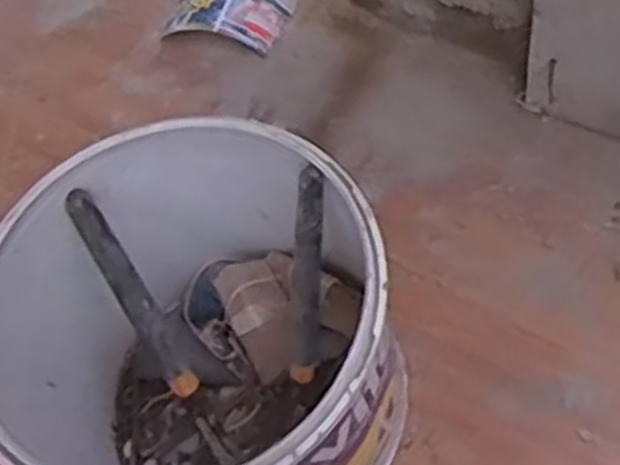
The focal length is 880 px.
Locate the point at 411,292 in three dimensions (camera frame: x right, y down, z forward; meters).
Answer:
(0.069, 0.040, 0.583)

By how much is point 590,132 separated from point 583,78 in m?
0.056

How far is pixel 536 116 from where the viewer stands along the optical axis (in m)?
0.618

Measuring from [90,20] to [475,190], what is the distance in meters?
0.339

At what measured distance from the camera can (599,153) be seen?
1.973 feet

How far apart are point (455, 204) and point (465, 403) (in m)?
0.140

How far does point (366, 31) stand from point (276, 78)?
0.078 meters

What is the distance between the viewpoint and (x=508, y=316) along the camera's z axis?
0.567 meters

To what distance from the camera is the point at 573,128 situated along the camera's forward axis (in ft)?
2.001

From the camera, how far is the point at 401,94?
653 mm

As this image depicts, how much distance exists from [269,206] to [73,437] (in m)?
0.159

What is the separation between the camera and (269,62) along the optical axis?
0.682 meters

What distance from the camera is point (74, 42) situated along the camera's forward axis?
0.721 m

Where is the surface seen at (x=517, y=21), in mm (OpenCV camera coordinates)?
(140, -142, 572)

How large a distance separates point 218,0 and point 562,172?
0.950 ft

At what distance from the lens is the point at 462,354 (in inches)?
21.97

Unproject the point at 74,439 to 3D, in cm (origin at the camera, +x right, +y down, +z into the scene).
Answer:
(-12.0, 10.9, 51.7)

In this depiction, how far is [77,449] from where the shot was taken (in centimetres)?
51.5
